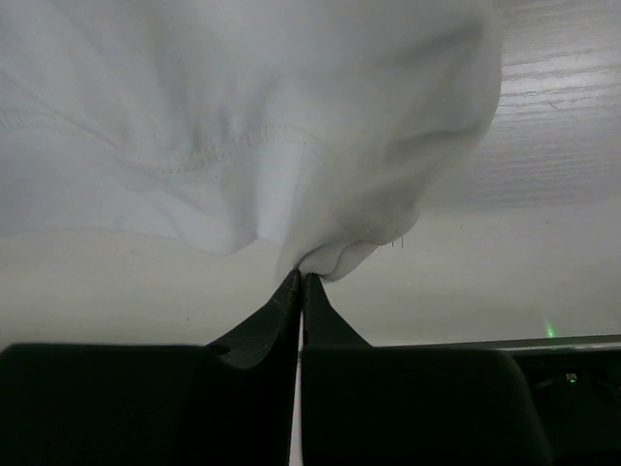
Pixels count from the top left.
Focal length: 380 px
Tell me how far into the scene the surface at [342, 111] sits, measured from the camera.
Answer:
6.5 inches.
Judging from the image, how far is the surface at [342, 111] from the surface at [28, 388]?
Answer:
6.0 inches.
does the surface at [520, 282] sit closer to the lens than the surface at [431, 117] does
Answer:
No.
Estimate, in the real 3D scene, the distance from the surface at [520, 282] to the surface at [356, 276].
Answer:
4.2 inches.
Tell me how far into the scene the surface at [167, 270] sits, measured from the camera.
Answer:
10.0 inches.
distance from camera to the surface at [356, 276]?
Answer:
9.8 inches.
